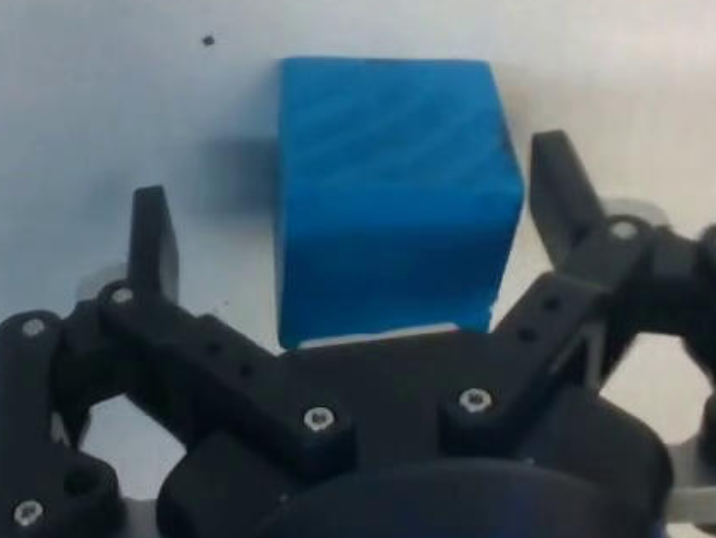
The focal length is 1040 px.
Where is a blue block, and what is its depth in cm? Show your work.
Pixel: (390, 195)
Endpoints: (277, 203), (521, 203)
Apparent span = 521 - 277 = 244 px
Actual span ≈ 5.1 cm
Depth = focal length · actual span / apparent span = 1040 · 5.1 / 244 = 21.7 cm
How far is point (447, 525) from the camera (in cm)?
11.3
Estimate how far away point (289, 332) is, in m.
0.25
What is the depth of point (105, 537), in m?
0.15
